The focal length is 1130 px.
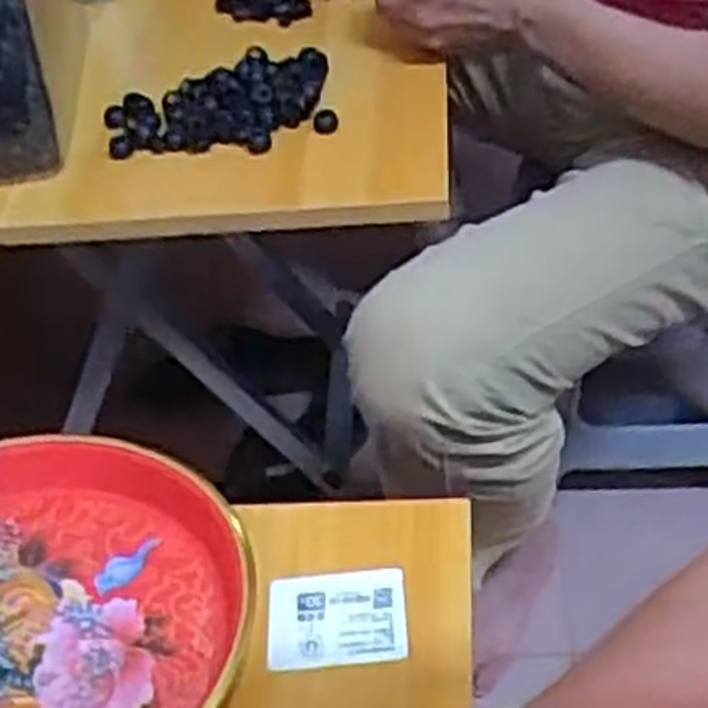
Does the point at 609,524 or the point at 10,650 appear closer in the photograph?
the point at 10,650

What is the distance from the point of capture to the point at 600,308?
0.711 meters

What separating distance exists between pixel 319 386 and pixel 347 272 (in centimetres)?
17.2

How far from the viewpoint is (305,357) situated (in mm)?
1293

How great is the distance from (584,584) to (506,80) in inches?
18.40

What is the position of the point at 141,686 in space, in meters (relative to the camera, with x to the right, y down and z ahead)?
(-0.087, 0.136, 0.456)

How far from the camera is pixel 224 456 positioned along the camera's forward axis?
1.145 meters

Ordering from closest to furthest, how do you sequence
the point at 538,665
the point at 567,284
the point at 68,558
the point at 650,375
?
the point at 68,558
the point at 567,284
the point at 538,665
the point at 650,375

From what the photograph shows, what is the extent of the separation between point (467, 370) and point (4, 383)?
22.48 inches

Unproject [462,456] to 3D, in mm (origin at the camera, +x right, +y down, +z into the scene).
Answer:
(68, 64, 697)

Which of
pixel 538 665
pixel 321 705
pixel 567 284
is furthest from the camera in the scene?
pixel 538 665

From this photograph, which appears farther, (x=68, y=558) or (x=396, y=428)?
(x=396, y=428)

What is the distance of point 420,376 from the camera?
0.657 m

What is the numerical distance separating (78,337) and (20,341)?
0.169 ft

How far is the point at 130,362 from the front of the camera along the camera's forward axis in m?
1.052

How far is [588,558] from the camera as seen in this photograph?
41.01 inches

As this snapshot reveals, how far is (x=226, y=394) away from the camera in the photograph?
1067 mm

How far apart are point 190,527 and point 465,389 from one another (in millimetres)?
214

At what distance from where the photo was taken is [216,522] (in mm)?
503

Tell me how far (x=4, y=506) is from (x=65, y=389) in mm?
565

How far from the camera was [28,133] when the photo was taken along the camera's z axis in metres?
0.745

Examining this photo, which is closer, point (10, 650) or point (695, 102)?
point (10, 650)

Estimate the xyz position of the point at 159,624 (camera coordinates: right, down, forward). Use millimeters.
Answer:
(-83, 116, 479)
